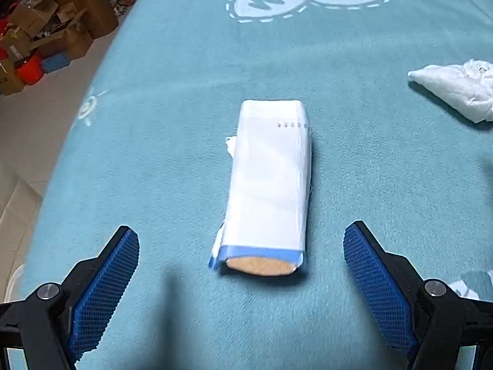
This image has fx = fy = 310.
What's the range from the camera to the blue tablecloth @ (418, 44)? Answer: 20.4 cm
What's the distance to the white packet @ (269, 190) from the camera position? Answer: 12.6 cm
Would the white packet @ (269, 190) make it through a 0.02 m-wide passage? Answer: no
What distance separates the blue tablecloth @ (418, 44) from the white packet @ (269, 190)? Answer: 17.7 cm
